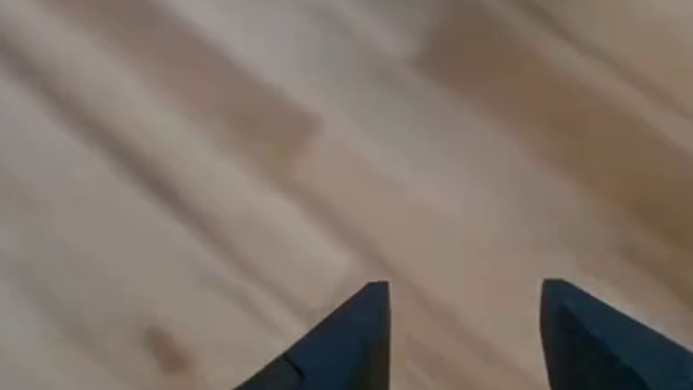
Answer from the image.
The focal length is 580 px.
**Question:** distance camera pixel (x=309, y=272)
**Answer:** Close to 28.0 cm.

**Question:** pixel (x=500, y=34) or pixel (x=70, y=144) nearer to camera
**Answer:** Pixel (x=500, y=34), it seems.

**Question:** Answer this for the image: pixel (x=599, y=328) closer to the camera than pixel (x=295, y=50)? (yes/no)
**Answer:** yes

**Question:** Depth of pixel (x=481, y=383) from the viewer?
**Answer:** Pixel (x=481, y=383) sits about 25.0 cm away.

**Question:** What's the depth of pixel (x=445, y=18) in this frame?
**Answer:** Looks like 24.7 cm.

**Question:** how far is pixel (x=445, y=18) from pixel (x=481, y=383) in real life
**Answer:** roughly 16.2 cm

